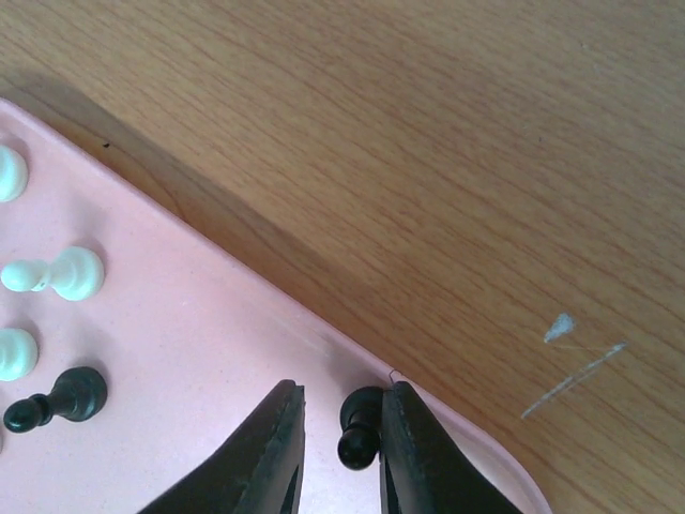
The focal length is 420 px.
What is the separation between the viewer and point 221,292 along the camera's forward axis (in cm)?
11.5

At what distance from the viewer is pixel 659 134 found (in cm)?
9.6

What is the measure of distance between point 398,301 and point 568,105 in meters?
0.06

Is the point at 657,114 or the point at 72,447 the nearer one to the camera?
the point at 657,114

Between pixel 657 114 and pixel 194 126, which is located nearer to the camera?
pixel 657 114

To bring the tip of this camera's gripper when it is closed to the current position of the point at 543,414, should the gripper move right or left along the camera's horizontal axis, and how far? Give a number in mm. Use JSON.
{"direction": "right", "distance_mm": 48}

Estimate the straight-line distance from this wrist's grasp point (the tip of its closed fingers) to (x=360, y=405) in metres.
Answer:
0.009

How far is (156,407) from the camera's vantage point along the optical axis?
12.0cm

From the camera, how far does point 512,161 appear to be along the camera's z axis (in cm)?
10.3

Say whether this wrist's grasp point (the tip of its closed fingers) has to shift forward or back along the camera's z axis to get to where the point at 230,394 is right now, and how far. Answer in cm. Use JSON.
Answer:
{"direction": "forward", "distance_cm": 2.0}

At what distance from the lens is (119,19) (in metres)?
0.13

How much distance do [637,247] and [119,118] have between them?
146mm

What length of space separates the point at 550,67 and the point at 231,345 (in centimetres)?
10.8

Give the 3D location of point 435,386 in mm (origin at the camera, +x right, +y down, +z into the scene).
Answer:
(23, 33, 107)

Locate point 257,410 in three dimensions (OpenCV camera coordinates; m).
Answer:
(-0.015, 0.027, 0.072)

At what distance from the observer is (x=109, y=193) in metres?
0.12

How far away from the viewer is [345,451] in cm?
8.9

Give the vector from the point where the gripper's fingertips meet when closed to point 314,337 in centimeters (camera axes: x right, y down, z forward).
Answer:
(-0.9, -1.3, 1.4)

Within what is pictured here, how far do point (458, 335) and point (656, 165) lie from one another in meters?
0.06

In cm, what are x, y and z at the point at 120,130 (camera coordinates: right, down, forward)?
(-6.8, -3.8, 12.6)

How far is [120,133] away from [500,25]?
0.11 m

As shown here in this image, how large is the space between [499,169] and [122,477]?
0.14 metres

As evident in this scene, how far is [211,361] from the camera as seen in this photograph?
11.7cm

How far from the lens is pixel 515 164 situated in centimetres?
10.3
